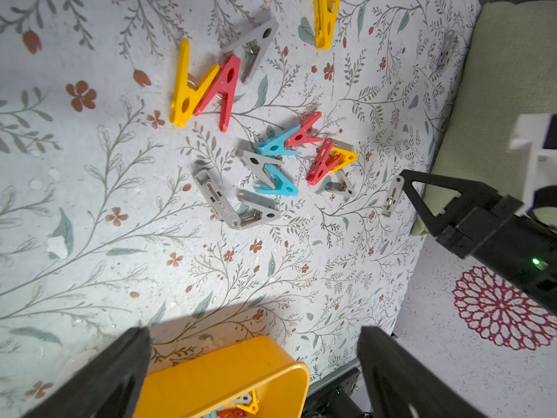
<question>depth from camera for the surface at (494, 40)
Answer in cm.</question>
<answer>43.9 centimetres</answer>
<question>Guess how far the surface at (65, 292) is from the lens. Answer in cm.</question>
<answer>16.1 centimetres</answer>
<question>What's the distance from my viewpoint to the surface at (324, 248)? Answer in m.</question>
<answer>0.359 metres</answer>
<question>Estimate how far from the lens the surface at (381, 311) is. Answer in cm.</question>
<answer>58.3 centimetres</answer>
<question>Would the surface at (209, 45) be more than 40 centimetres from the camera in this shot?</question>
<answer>no</answer>
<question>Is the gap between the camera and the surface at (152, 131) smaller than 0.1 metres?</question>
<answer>no</answer>
